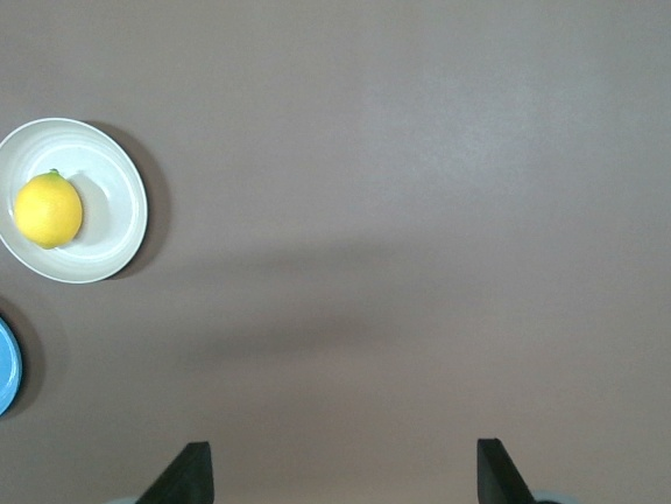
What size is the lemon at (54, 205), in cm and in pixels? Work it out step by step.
Real span ≈ 7.6 cm
Opposite edges: (24, 235), (73, 187)
Span in pixels = √((73 - 24)² + (235 - 187)²) = 69 px
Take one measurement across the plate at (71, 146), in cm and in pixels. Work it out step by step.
Real span ≈ 19.7 cm
Opposite edges: (73, 120), (73, 282)
Span in pixels = 282 - 120 = 162 px
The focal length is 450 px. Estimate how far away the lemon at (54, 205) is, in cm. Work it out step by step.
Distance = focal length · real span / span in pixels = 450 · 7.6 / 69 = 49.6 cm
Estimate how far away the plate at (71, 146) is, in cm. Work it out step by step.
Distance = focal length · real span / span in pixels = 450 · 19.7 / 162 = 54.7 cm
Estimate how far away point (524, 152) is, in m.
0.532
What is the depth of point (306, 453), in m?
0.617
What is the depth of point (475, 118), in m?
0.528
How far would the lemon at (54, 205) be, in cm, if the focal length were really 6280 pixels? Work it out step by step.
Distance = focal length · real span / span in pixels = 6280 · 7.6 / 69 = 691.7 cm
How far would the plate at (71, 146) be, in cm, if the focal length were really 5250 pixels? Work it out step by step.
Distance = focal length · real span / span in pixels = 5250 · 19.7 / 162 = 638.4 cm
